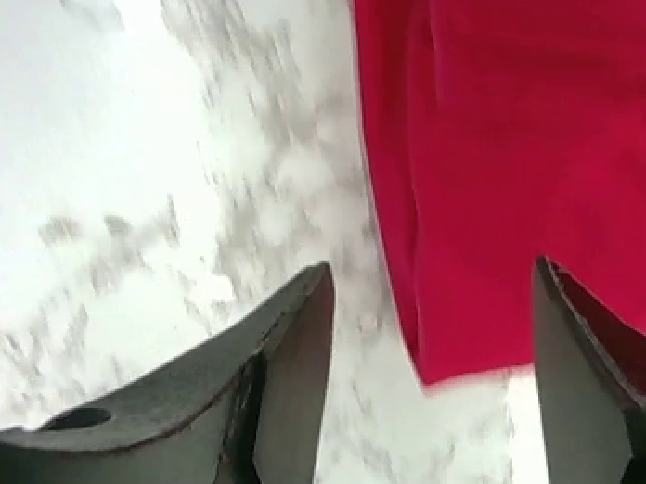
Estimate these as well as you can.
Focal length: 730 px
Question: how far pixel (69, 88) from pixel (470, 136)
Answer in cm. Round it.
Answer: 14

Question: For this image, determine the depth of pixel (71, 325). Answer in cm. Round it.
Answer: 30

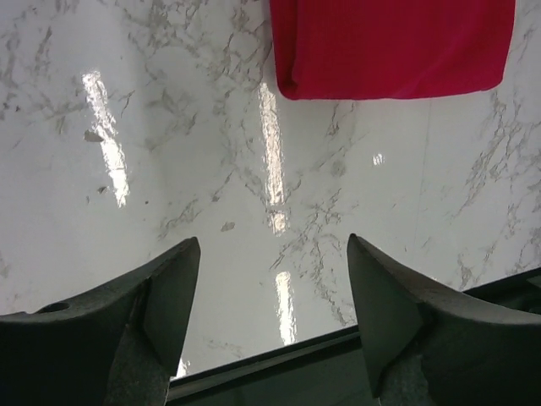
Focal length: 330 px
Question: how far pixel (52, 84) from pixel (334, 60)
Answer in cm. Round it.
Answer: 15

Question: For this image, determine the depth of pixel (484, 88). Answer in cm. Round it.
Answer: 24

